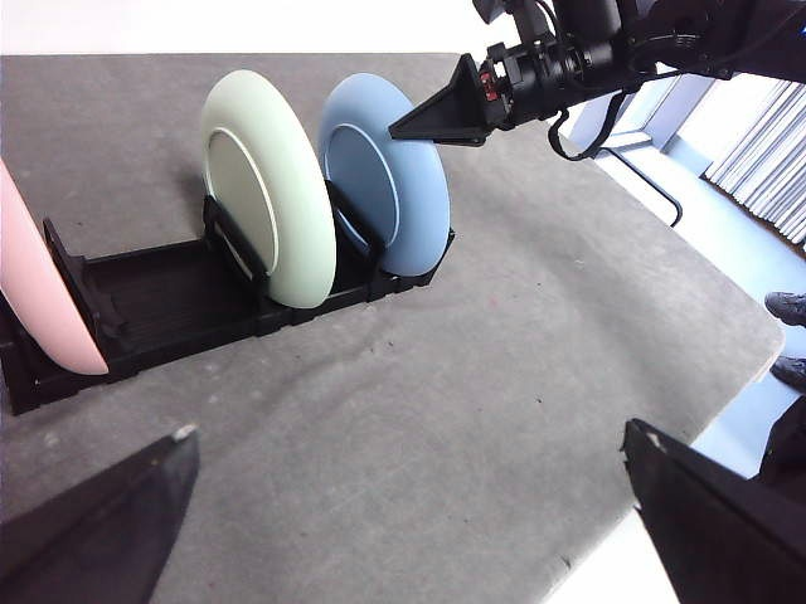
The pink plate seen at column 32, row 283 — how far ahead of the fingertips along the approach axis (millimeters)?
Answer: about 187 mm
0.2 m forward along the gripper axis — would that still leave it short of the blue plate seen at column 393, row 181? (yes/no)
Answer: yes
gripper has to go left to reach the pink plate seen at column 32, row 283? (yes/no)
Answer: yes
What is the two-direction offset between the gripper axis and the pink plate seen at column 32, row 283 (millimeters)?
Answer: left by 205 mm / down by 27 mm
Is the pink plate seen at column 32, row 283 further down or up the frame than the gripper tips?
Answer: up
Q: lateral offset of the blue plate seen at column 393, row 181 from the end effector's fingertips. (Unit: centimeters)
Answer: left by 1.7 cm
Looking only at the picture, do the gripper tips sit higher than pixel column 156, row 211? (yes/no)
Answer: no
